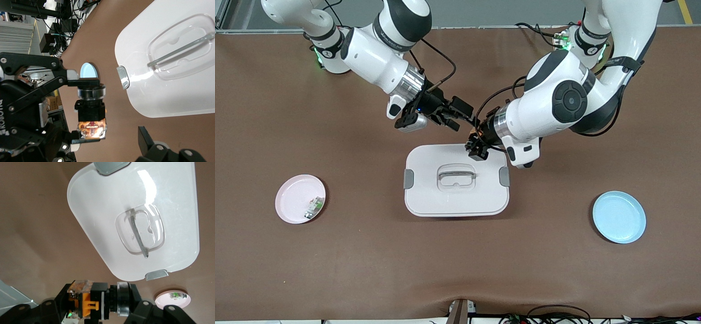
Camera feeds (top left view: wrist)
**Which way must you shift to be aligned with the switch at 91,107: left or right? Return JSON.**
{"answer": "left"}

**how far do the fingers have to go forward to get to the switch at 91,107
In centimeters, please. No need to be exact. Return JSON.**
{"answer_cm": 3}

